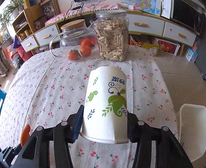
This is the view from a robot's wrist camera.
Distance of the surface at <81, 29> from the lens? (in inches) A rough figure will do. Roughly 9 inches.
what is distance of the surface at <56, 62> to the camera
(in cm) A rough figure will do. Roughly 30 centimetres from the viewpoint.
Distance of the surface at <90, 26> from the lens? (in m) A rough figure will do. 0.26 metres or so.
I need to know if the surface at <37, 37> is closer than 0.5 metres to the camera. no
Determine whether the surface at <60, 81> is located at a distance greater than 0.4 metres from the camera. no
